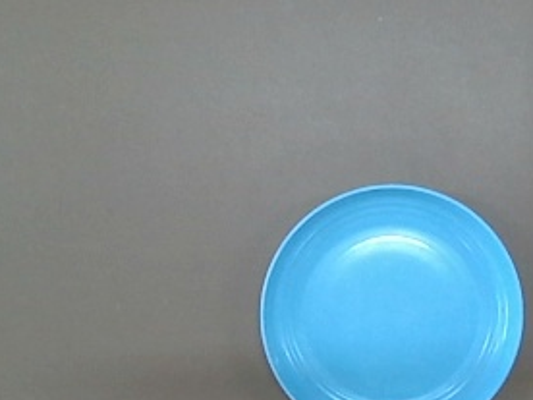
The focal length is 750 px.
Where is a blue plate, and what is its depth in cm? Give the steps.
Position in the image: (391, 298)
Edges: (261, 314), (522, 314)
Apparent span = 522 - 261 = 261 px
Real span: about 19.5 cm
Distance from the camera = focal length * real span / apparent span = 750 * 19.5 / 261 = 56.0 cm
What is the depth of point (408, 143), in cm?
56.9
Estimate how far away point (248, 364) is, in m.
0.588
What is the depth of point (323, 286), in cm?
57.5
